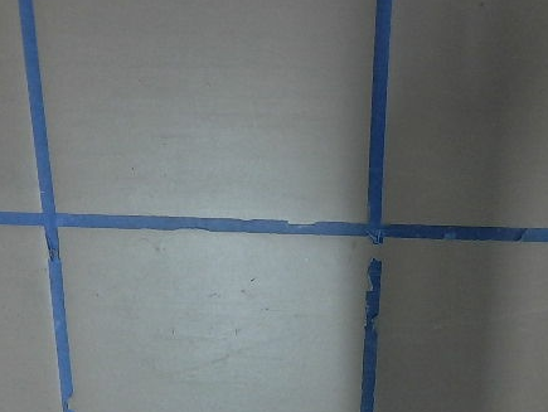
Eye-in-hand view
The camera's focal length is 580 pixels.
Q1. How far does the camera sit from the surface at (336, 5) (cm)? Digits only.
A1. 38.2

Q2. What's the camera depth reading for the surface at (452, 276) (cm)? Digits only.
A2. 41.4

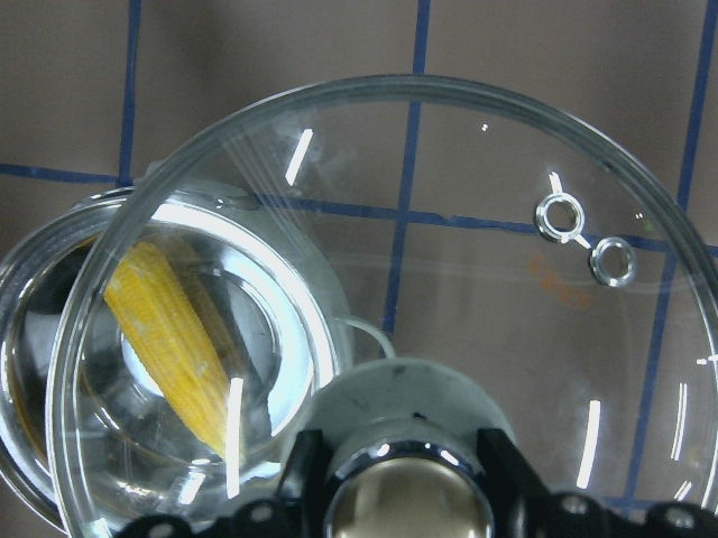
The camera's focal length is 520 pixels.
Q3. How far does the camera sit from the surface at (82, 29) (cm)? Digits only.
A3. 43.6

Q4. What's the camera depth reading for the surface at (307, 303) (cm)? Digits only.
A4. 33.1

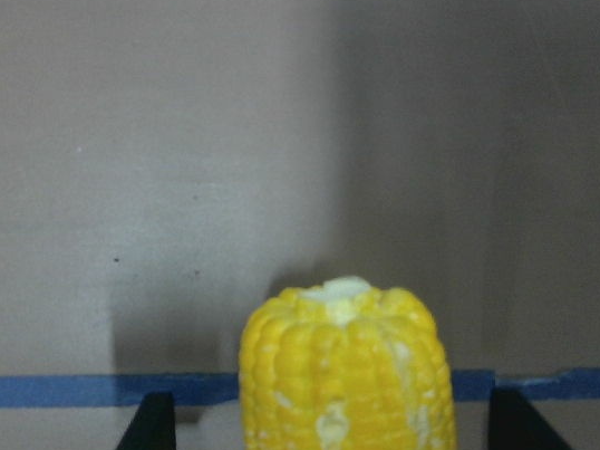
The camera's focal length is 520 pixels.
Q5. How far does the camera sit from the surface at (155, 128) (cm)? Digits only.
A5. 14.6

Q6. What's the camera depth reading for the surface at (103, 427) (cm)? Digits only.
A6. 15.4

